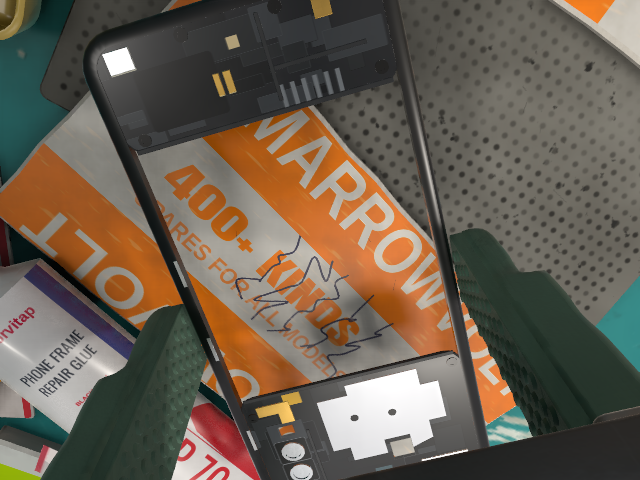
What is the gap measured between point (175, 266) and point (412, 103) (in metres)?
0.074

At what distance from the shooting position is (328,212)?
168 mm

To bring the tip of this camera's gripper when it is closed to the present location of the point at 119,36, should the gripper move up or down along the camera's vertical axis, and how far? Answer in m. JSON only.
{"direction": "up", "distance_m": 0.062}

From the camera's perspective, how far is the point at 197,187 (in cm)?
16.4

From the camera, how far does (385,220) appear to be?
0.170 meters

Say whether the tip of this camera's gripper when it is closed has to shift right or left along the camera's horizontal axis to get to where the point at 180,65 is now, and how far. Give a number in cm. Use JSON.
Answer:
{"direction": "left", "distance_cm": 3.3}

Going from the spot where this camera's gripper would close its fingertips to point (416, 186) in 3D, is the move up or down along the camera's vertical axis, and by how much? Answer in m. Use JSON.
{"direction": "up", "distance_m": 0.034}

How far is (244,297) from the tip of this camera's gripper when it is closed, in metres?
0.037

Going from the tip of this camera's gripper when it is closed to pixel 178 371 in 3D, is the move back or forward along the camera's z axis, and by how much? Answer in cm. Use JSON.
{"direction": "back", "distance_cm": 1.8}

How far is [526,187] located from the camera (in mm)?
172

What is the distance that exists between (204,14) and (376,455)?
5.36 inches

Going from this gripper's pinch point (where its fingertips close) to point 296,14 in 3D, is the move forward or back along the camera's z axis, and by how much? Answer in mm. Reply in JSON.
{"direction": "back", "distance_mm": 31}

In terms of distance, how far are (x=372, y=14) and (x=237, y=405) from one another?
4.50 inches

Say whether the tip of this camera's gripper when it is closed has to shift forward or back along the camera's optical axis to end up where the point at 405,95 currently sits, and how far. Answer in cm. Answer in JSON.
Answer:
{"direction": "back", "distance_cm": 2.4}

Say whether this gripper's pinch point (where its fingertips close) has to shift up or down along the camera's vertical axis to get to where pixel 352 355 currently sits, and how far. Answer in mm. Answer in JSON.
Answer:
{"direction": "down", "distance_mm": 23}

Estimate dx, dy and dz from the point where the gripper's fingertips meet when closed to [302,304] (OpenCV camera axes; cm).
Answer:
(-0.7, 0.5, 2.8)

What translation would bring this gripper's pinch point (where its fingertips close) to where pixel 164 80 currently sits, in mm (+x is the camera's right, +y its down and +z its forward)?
(-37, -54, -27)

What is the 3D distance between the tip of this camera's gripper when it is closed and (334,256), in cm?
2.5

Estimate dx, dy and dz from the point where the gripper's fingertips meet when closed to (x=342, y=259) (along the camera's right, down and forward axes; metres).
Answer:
(0.007, -0.010, 0.022)

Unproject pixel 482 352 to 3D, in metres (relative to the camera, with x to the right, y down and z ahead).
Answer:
(0.057, 0.039, 0.189)
